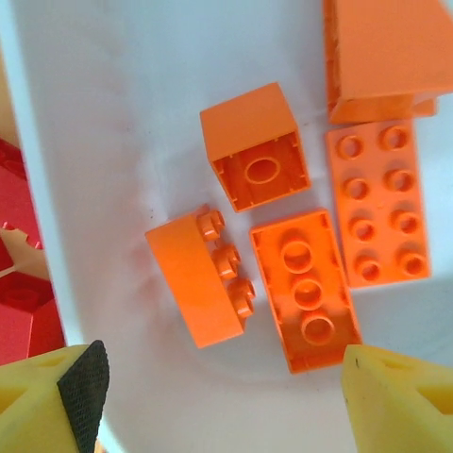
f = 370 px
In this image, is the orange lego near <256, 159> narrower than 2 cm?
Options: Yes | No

No

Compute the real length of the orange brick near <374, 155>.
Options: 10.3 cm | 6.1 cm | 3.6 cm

6.1 cm

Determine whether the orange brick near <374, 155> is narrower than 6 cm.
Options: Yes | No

Yes

